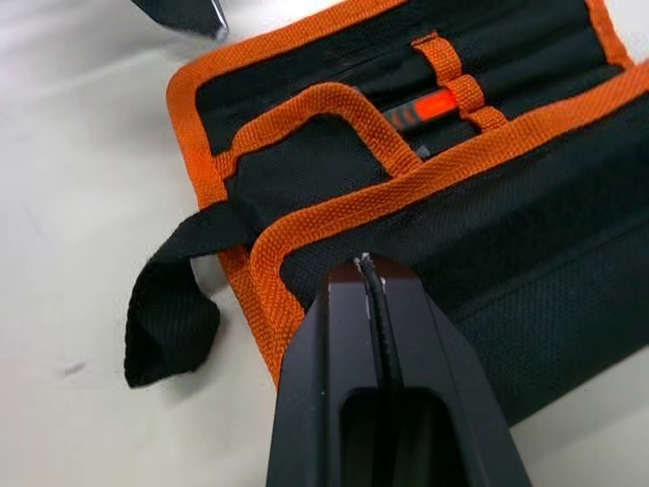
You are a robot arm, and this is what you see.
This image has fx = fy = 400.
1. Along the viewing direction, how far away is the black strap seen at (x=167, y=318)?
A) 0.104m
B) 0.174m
A) 0.104m
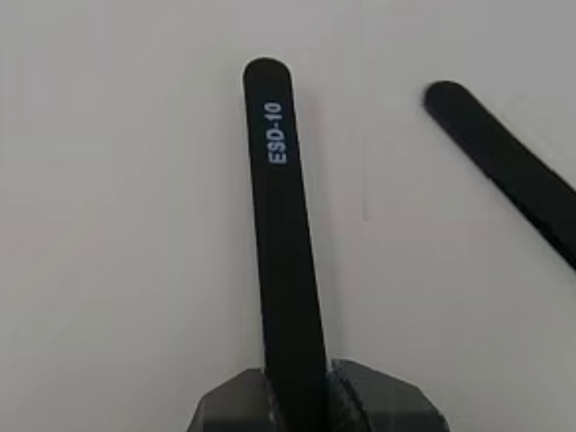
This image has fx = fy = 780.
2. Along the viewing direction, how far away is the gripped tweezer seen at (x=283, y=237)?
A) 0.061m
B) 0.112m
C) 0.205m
B) 0.112m
